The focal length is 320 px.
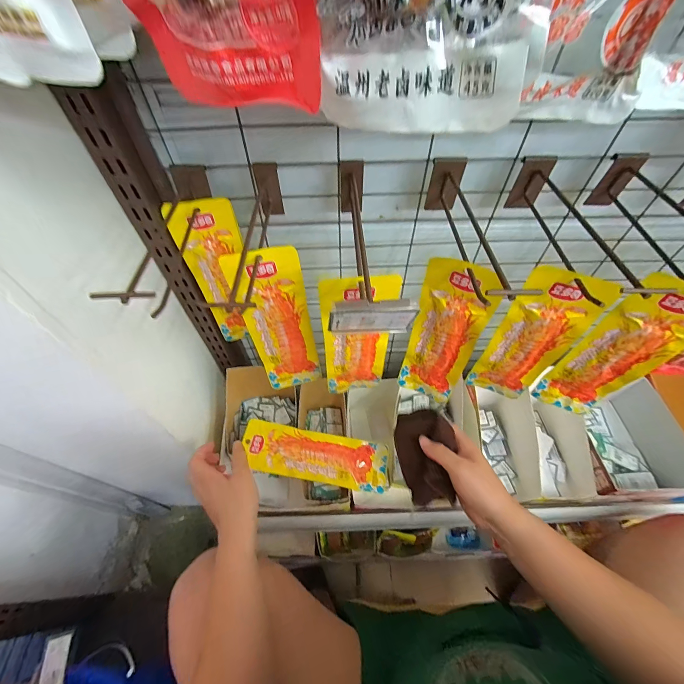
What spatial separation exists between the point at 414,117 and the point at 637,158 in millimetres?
339

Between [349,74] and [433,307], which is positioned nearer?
[349,74]

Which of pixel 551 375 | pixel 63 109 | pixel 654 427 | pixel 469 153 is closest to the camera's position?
pixel 63 109

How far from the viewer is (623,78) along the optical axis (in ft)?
0.75

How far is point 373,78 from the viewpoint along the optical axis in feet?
0.50

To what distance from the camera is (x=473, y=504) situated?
0.34 meters

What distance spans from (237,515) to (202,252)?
0.32m

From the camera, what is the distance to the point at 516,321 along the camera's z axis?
0.35 metres

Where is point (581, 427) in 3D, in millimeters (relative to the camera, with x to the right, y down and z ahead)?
(404, 144, 537)

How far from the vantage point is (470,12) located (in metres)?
0.13

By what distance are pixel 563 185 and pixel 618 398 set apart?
505 millimetres

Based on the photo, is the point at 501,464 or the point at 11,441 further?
the point at 501,464

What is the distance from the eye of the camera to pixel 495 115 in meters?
0.14

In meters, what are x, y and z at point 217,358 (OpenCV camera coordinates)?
(-0.223, 0.030, 0.571)

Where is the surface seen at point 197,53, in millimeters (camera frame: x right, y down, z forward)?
(-69, -138, 153)

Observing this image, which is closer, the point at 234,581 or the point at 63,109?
the point at 63,109

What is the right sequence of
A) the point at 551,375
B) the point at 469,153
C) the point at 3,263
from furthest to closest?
1. the point at 551,375
2. the point at 469,153
3. the point at 3,263

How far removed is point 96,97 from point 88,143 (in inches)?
1.63

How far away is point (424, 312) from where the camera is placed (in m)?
0.36

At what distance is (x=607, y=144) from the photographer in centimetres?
33.6

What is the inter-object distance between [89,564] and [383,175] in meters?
0.96

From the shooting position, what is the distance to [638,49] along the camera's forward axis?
0.20 metres
